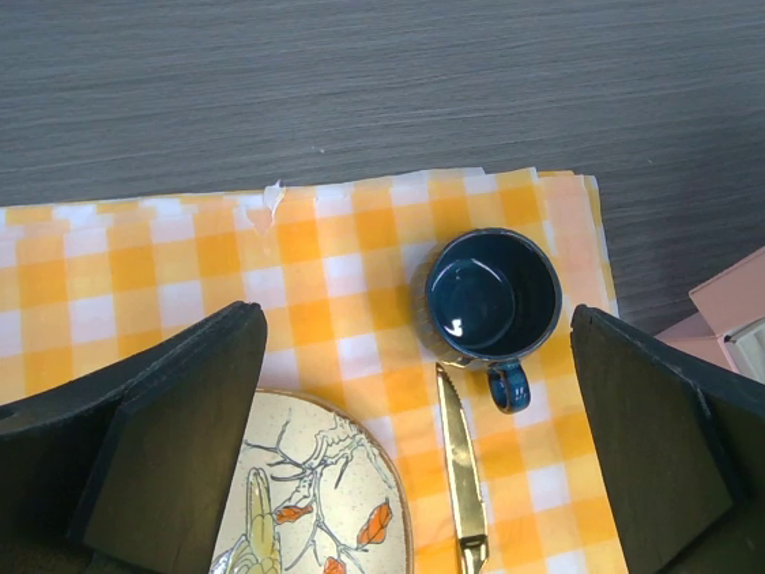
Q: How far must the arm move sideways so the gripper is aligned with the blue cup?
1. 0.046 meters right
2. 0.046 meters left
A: 1.
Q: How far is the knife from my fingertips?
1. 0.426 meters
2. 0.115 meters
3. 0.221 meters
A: 3.
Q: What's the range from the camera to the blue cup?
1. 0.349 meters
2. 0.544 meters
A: 1.
